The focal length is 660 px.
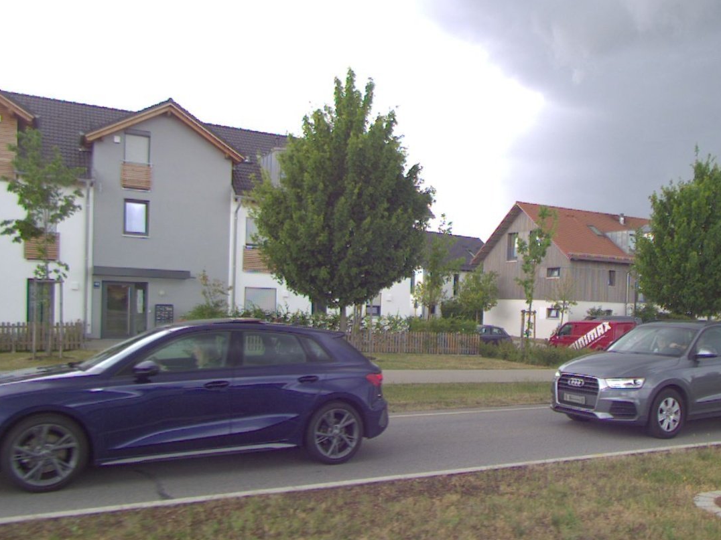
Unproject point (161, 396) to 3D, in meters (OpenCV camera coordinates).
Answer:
(-1.78, 1.09, 6.03)

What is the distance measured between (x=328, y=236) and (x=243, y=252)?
15.5 metres

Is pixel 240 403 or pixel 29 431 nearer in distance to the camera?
pixel 29 431

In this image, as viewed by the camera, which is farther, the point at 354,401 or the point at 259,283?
the point at 259,283

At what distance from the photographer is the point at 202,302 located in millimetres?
26762

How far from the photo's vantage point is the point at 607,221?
51740 mm

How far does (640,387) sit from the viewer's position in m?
8.44

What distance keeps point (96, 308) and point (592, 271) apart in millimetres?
33744

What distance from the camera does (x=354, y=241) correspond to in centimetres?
1369

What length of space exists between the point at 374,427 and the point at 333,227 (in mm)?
7335

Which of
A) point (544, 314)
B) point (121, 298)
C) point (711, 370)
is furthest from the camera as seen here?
point (544, 314)

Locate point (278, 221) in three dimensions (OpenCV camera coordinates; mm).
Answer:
(-1747, -996, 14659)

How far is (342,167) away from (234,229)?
14.9 metres

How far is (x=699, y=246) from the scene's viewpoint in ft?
62.6

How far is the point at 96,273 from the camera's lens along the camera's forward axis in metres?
26.6

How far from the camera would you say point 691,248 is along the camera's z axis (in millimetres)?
18709

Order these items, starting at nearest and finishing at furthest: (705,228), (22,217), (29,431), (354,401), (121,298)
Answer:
(29,431), (354,401), (705,228), (22,217), (121,298)

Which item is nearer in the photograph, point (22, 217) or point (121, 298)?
point (22, 217)

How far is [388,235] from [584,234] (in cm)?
3775

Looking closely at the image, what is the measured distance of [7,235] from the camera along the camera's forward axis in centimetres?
2542

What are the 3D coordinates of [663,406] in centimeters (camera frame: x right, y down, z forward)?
(405, 175, 842)

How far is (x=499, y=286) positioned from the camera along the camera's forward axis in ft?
173

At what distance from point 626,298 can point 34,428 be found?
4824 cm
